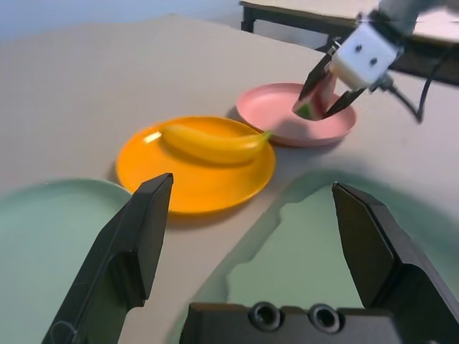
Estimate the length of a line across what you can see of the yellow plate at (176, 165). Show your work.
True size ≈ 19.6 cm
Opposite edges: (116, 165), (275, 165)
Size in the image = 275 − 116 = 159 px
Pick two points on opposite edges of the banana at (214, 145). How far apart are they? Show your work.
True size ≈ 13.9 cm
Opposite edges: (163, 141), (260, 149)
Size in the image = √((260 − 163)² + (149 − 141)²) = 97 px
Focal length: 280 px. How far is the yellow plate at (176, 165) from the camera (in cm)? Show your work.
Depth = focal length × true size / size in the image = 280 × 19.6 / 159 = 34.5 cm
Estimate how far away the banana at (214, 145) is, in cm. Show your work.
Depth = focal length × true size / size in the image = 280 × 13.9 / 97 = 40.1 cm
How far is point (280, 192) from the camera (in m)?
0.345
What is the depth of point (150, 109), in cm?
49.4
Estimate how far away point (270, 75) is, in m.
0.616
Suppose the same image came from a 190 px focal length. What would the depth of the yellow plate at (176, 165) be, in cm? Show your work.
Depth = focal length × true size / size in the image = 190 × 19.6 / 159 = 23.4 cm
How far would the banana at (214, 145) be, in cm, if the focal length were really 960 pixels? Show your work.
Depth = focal length × true size / size in the image = 960 × 13.9 / 97 = 137.6 cm
